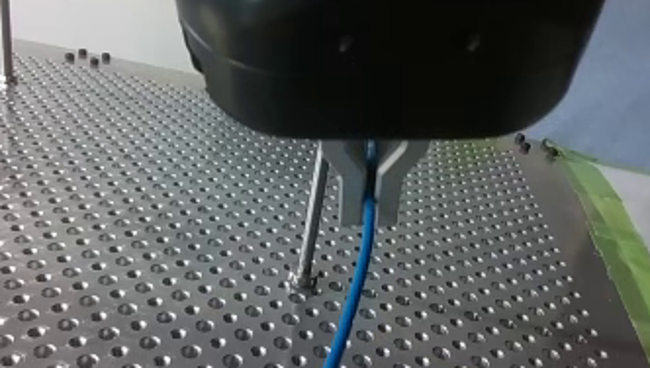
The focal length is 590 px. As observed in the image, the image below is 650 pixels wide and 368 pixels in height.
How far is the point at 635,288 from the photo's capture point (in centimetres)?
40.5

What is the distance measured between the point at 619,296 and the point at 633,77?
64.0 cm

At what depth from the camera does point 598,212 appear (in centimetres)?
52.0

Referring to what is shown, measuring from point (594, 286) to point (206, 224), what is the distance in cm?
26.1

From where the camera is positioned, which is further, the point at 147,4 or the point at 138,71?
the point at 147,4

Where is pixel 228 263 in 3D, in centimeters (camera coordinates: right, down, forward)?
(-5.7, 4.7, 35.1)

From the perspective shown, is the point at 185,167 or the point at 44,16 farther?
the point at 44,16

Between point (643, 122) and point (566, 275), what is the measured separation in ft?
1.820

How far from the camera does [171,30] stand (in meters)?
1.164

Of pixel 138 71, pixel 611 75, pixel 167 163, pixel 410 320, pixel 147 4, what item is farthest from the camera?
pixel 147 4

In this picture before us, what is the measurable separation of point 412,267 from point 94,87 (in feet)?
1.331

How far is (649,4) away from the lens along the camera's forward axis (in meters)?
1.026

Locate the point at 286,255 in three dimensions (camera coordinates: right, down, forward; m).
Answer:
(-0.024, 0.045, 0.371)

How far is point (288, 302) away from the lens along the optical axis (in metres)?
0.325

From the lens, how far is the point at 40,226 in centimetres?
36.1

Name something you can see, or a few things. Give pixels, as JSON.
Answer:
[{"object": "blue cable", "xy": [361, 263]}]

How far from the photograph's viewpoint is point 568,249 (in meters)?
0.444

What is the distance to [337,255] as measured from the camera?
38.2cm
